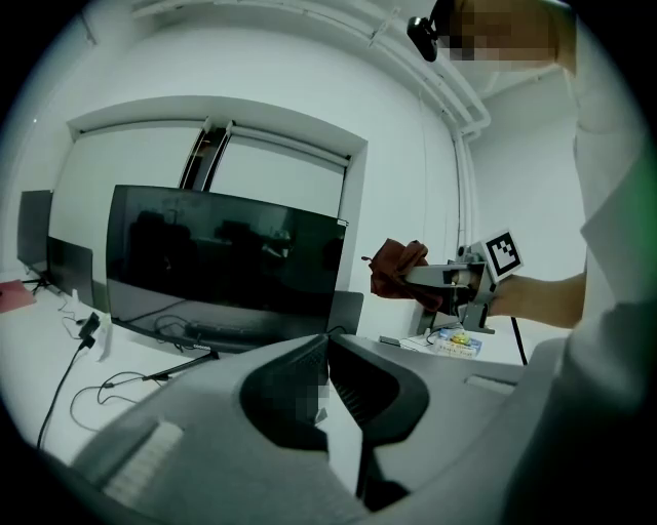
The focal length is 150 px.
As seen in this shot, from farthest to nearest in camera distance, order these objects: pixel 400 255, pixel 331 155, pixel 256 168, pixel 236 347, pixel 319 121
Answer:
pixel 331 155 → pixel 256 168 → pixel 319 121 → pixel 236 347 → pixel 400 255

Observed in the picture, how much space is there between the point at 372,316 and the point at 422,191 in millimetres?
871

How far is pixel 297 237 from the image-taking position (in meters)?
0.339

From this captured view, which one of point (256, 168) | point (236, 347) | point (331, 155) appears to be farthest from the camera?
point (331, 155)

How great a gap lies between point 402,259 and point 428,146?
1350 mm

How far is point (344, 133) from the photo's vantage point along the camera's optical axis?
678mm

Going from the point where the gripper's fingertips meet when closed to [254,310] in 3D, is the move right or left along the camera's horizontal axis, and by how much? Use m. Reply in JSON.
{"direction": "left", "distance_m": 0.174}

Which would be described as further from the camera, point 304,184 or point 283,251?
point 304,184

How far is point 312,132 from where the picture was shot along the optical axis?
0.689m

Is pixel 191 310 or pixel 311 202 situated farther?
pixel 311 202

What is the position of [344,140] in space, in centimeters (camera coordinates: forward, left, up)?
(72.9, -9.3, 64.9)

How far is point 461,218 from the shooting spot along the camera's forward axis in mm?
1124

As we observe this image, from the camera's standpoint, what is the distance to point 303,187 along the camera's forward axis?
0.797 meters

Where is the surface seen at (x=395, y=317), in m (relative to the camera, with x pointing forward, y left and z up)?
(0.840, -0.402, -0.346)

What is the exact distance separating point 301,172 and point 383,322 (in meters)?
0.951

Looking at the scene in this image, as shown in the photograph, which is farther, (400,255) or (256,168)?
(256,168)

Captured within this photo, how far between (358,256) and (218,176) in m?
0.803

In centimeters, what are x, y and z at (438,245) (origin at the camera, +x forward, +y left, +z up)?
(100.4, -82.5, 9.9)

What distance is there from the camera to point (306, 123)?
2.061 ft

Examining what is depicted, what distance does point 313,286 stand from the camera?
0.363 meters

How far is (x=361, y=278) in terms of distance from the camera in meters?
0.716

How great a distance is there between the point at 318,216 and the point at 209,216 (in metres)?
0.238

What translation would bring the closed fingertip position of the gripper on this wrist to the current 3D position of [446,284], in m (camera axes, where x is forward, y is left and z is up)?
(0.085, -0.167, 0.015)

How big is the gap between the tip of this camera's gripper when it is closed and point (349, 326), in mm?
547

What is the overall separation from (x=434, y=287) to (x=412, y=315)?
0.851 meters

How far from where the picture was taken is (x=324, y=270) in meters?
0.368

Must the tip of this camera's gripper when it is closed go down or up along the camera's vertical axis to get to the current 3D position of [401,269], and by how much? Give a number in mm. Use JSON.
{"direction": "up", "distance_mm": 37}
